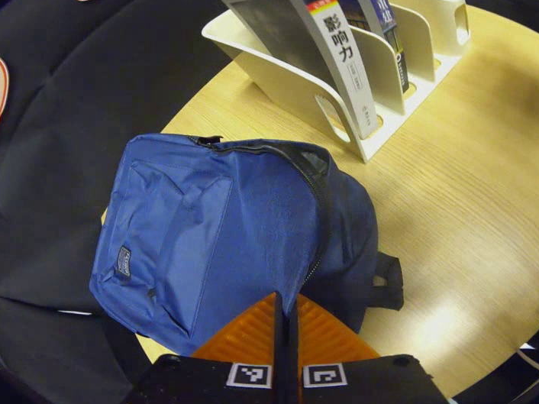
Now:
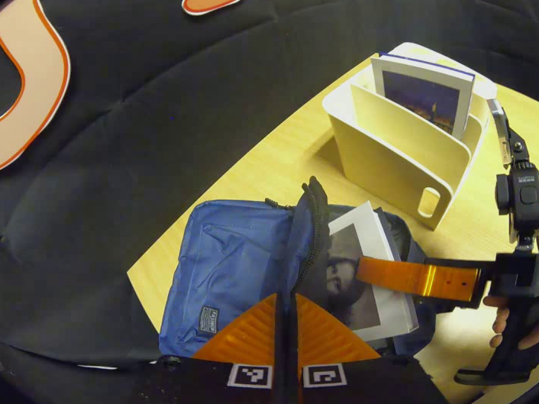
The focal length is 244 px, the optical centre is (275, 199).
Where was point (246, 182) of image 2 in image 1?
[188, 120]
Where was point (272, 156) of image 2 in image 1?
[214, 91]
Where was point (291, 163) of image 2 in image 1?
[229, 95]
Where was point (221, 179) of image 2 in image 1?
[172, 120]
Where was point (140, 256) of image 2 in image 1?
[109, 200]
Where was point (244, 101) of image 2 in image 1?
[174, 45]
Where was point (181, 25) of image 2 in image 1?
[82, 10]
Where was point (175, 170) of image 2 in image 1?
[117, 119]
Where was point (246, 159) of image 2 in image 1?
[193, 98]
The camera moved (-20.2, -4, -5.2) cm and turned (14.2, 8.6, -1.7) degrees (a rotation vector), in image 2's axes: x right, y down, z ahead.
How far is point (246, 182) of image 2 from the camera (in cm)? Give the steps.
Same point in image 1: (188, 120)
Lens distortion: too large to triangulate
Depth by eye: about 55.3 cm
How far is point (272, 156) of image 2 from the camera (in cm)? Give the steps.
Same point in image 1: (214, 91)
Lens distortion: too large to triangulate
Depth by eye: about 57.3 cm
